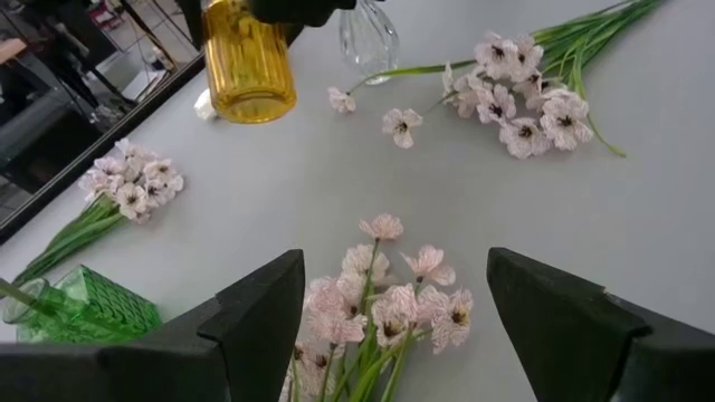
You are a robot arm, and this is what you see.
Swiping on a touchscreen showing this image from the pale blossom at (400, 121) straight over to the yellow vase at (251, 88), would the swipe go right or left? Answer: Left.
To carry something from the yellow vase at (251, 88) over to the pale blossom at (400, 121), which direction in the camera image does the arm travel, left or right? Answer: Right.
